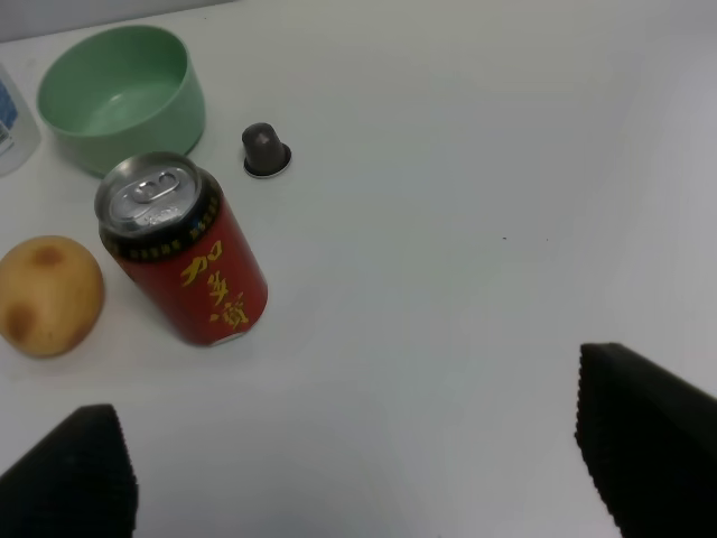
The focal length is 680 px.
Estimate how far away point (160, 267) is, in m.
0.346
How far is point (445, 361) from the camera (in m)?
0.391
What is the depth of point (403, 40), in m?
0.575
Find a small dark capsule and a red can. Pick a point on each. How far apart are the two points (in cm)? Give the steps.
Small dark capsule: pixel (266, 149), depth ≈ 48.6 cm
Red can: pixel (185, 252), depth ≈ 34.4 cm
Difference in the image plane ≈ 8.0 cm
Depth difference = 48.6 - 34.4 = 14.2 cm
Total distance = sqrt(difference in the image plane^2 + depth difference^2) = sqrt(8.0^2 + 14.2^2) = 16.3 cm
